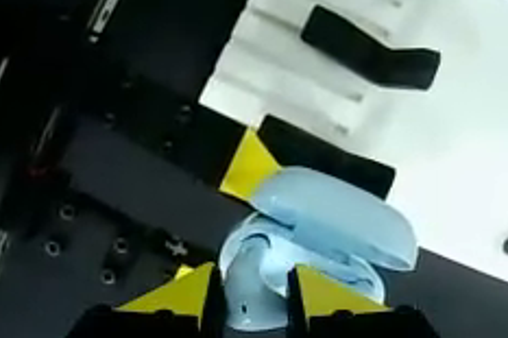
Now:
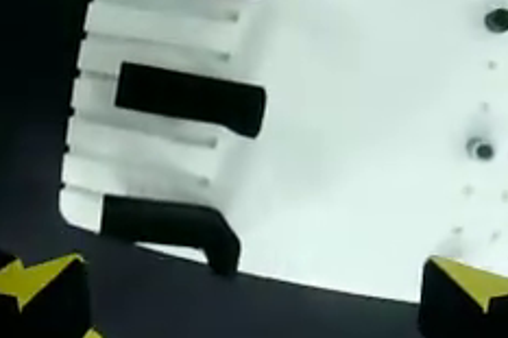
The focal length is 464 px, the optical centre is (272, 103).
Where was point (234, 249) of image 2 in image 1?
[389, 178]
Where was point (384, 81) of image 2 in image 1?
[494, 85]
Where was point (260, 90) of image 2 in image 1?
[437, 55]
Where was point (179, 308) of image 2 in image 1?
hidden
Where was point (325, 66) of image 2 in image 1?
[456, 61]
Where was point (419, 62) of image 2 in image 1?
out of view
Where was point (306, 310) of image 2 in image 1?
hidden
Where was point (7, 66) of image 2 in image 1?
out of view
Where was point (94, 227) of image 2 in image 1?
hidden
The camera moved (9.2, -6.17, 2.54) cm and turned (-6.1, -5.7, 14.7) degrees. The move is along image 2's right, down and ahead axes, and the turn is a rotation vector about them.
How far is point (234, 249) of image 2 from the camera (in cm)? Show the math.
Same point in image 1: (389, 178)
Lens distortion: too large to triangulate
Estimated depth ≈ 17.5 cm
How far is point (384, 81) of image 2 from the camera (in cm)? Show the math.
Same point in image 1: (494, 85)
Lens distortion: too large to triangulate
Estimated depth ≈ 20.4 cm
